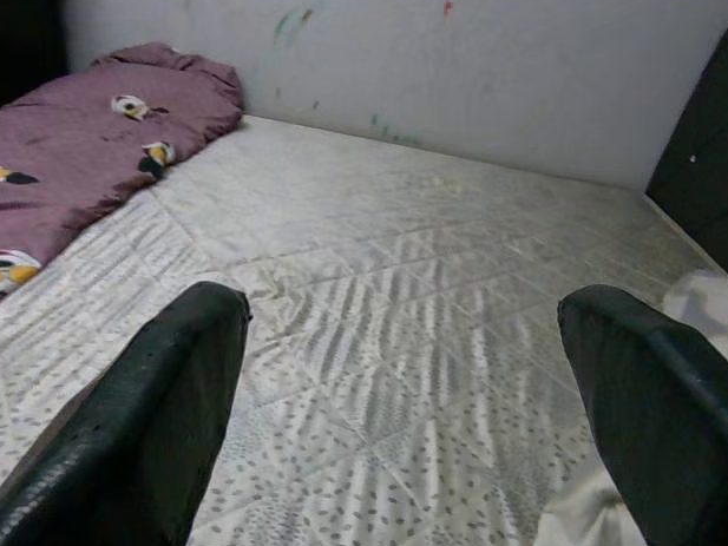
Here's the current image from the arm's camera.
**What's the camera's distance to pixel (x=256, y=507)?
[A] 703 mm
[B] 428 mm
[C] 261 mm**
[B]

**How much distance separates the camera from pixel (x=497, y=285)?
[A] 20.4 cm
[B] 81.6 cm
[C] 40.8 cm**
[B]

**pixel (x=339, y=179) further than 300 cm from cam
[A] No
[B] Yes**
[A]

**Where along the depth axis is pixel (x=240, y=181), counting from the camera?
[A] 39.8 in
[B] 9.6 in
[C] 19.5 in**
[A]

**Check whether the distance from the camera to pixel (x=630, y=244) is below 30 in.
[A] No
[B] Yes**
[A]

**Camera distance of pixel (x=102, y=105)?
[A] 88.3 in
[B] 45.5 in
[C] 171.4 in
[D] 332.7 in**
[B]

